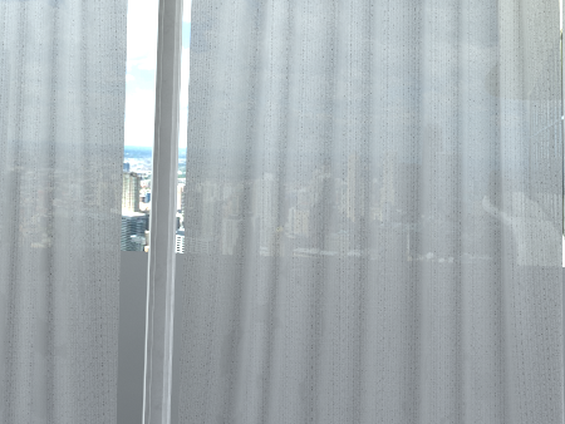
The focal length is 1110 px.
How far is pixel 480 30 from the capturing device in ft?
11.1

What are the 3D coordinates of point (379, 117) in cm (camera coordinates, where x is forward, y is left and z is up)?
(337, -29, 28)

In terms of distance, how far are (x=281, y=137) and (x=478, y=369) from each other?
89 centimetres

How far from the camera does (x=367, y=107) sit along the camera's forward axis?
3.31 metres

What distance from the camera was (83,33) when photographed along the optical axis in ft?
10.6

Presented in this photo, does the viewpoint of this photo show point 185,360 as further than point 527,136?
No

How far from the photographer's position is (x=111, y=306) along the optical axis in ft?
10.5

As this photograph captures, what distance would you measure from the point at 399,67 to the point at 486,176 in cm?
41

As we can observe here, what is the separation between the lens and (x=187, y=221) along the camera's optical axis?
3.20 metres

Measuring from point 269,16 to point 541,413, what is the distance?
140 cm

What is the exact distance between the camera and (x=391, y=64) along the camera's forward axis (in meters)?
3.38

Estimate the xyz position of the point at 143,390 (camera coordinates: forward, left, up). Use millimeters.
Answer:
(3304, 415, -536)

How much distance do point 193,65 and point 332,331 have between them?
2.87 ft

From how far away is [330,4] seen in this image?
3.29 metres

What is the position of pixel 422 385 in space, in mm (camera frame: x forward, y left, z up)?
(3266, -396, -499)

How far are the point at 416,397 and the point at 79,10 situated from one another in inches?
58.7

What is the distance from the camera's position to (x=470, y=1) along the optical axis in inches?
135

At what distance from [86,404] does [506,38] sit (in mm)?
1658

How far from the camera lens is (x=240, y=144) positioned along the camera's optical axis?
10.6 ft
